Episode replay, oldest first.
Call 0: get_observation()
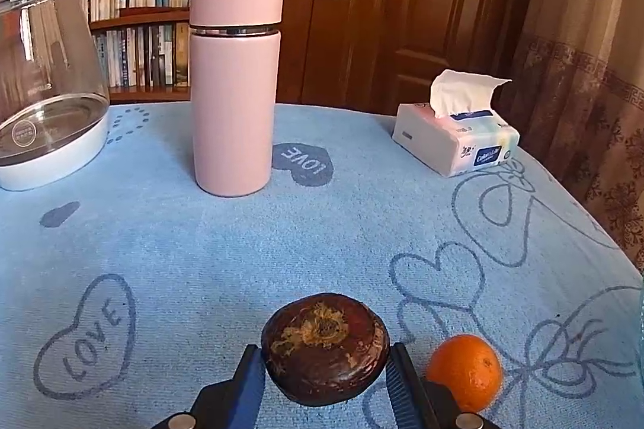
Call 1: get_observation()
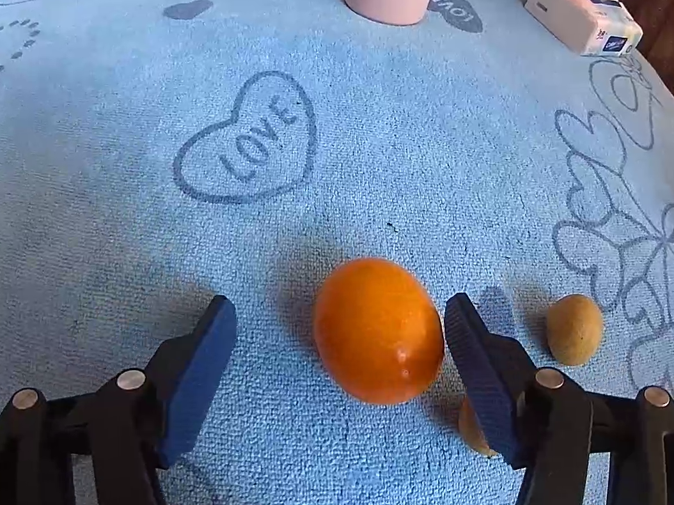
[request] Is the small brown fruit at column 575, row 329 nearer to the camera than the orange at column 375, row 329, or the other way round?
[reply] orange
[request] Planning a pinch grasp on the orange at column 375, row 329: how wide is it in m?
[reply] 0.034
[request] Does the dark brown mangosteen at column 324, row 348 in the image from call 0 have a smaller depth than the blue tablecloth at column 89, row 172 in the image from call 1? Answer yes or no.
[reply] yes
